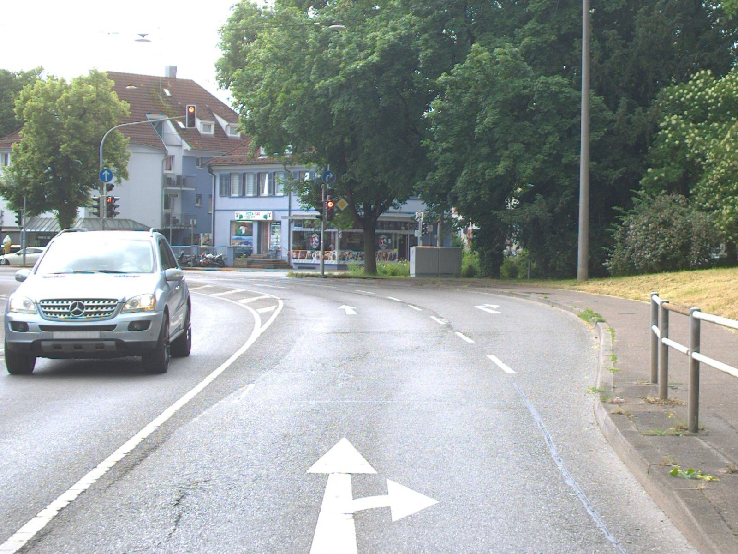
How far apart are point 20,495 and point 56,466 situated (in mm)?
1168

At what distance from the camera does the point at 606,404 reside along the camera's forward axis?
50.3 feet

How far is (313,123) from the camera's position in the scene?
5787 cm

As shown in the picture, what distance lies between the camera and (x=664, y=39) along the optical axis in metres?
52.3

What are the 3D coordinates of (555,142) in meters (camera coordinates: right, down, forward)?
(6.02, -4.32, 50.99)

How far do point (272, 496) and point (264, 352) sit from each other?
1312cm

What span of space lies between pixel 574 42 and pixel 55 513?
4817 centimetres

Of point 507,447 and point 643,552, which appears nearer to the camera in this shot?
point 643,552

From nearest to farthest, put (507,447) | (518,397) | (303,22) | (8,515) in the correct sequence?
(8,515), (507,447), (518,397), (303,22)

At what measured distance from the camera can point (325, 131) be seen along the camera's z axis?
61.8 metres

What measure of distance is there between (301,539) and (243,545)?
311 millimetres

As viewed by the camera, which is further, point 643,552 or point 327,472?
point 327,472

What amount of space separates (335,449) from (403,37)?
4292 centimetres

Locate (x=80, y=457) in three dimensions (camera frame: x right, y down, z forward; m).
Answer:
(-2.07, 1.29, 11.43)

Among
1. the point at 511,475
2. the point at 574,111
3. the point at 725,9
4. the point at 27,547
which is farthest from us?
the point at 725,9

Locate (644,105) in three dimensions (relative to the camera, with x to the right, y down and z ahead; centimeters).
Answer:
(932, -574, 5327)

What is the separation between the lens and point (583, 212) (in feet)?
173

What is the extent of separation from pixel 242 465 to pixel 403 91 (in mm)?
44370

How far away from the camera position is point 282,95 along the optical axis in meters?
59.1

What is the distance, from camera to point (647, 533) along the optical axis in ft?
27.9

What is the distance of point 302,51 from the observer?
57058mm

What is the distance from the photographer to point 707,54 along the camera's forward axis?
5503 cm

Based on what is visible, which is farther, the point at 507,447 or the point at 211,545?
the point at 507,447
